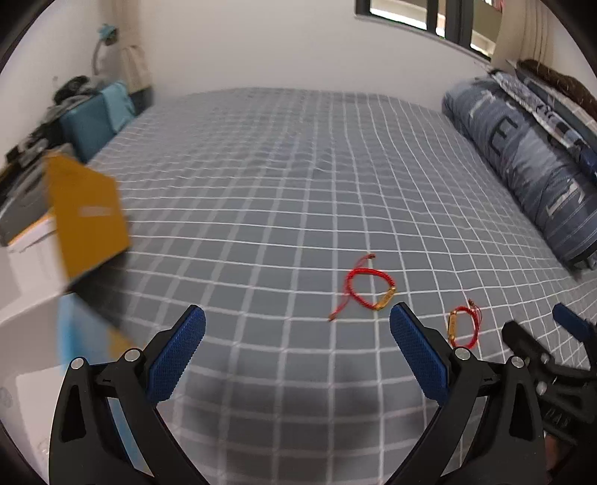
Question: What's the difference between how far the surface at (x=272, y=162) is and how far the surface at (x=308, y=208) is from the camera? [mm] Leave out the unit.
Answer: 112

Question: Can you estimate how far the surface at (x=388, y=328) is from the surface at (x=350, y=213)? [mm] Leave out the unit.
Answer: 206

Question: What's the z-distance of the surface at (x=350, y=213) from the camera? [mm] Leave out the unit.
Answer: 378

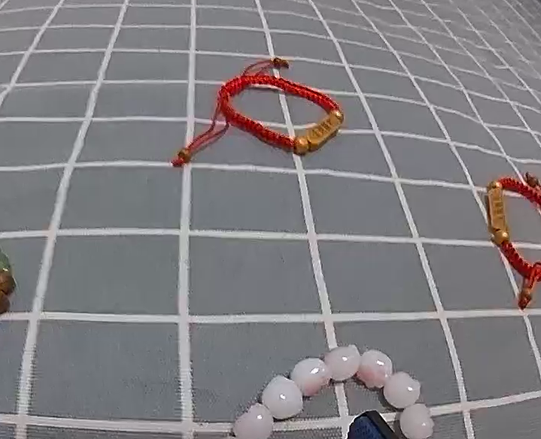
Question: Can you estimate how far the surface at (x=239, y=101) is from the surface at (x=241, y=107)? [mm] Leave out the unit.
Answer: 6

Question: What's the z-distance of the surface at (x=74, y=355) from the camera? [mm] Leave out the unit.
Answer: 130

